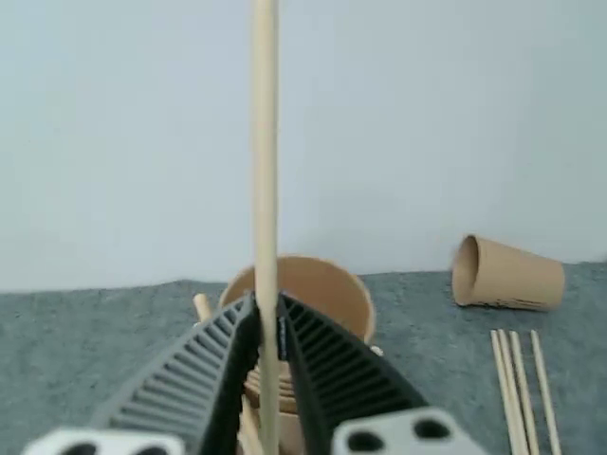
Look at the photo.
### Let me know the depth of point (x=345, y=43).
a) 25 in
b) 48 in
c) 14 in
d) 7 in
c) 14 in

### Is point (x=480, y=32) further away from the camera than point (x=52, y=286)?
a) No
b) Yes
a) No

### Depth estimate for point (x=513, y=305), please.
a) 16 in
b) 32 in
c) 23 in
a) 16 in

### camera-to-point (x=422, y=367) minus camera-to-point (x=240, y=310)?
a) 17 in
b) 9 in
b) 9 in

